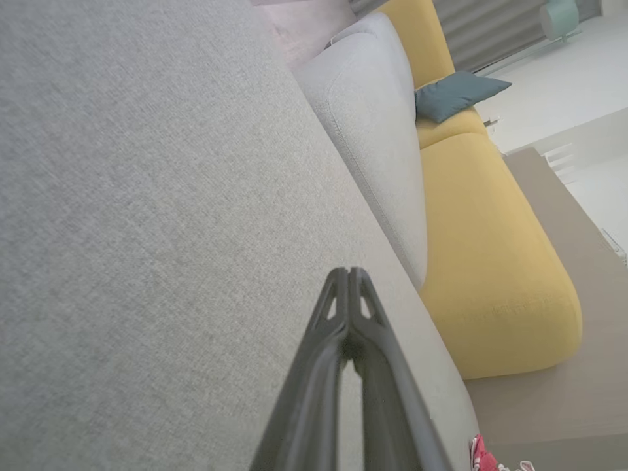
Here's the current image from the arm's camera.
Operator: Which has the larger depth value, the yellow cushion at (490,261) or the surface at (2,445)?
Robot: the yellow cushion at (490,261)
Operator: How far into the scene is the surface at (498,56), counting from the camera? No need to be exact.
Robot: 311 cm
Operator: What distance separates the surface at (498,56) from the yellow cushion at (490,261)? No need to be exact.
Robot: 329 cm
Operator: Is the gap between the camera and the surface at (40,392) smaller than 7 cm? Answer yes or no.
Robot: no
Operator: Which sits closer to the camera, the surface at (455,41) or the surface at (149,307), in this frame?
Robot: the surface at (149,307)
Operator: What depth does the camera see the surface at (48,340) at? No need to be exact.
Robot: 12 cm
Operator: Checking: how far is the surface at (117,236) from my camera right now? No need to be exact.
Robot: 15 cm
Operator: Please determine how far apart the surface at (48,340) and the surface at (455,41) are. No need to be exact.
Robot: 393 cm
